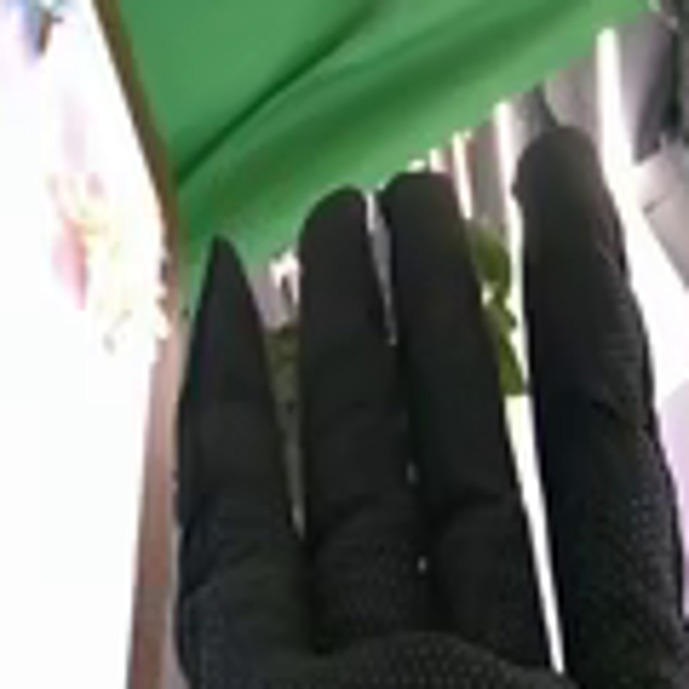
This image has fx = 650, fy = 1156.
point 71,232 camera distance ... 0.33 m
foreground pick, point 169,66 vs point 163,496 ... point 163,496
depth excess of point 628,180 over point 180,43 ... 1.99 m
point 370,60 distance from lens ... 1.50 m
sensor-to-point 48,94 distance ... 0.35 m
